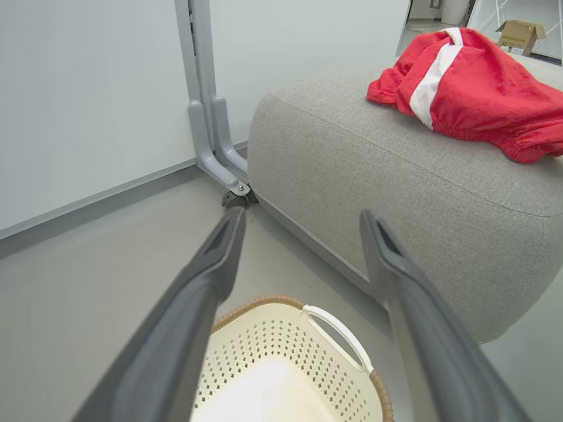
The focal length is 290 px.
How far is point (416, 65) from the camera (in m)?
0.42
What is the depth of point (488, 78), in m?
0.38
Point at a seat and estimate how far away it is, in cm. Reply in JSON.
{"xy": [387, 176], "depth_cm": 40.0}
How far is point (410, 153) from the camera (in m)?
0.39
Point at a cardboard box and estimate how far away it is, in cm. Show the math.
Position in the image: (519, 36)
Edges: (501, 33), (537, 41)
Apparent size = sqrt((537 - 501)^2 + (41 - 33)^2) = 37 px
Real size ≈ 34.7 cm
Depth = focal length * real size / apparent size = 290 * 34.7 / 37 = 272.0 cm
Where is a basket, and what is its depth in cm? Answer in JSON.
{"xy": [270, 346], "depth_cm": 46.0}
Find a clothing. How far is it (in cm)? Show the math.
Position in the image: (481, 94)
Edges: (479, 141), (517, 62)
Apparent size = sqrt((517 - 479)^2 + (141 - 62)^2) = 88 px
Real size ≈ 11.6 cm
Depth = focal length * real size / apparent size = 290 * 11.6 / 88 = 38.2 cm
